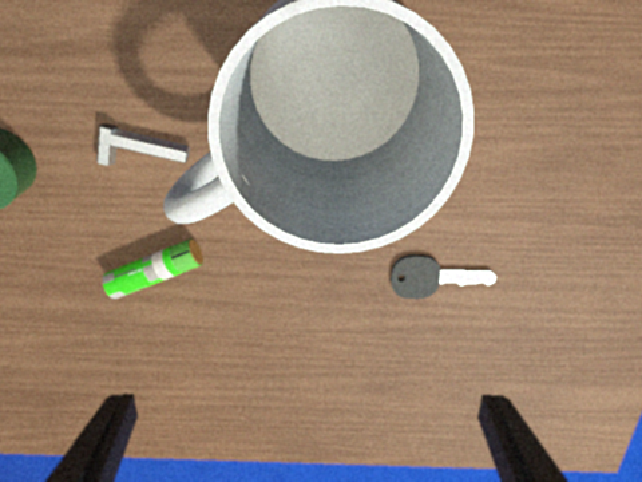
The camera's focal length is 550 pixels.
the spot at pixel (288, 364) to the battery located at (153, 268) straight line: 10 centimetres.
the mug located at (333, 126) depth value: 24 centimetres.
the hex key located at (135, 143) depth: 24 centimetres.
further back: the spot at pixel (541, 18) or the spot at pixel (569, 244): The spot at pixel (569, 244).
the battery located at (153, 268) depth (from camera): 27 centimetres.
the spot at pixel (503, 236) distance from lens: 27 centimetres.
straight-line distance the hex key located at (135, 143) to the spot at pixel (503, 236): 18 centimetres.
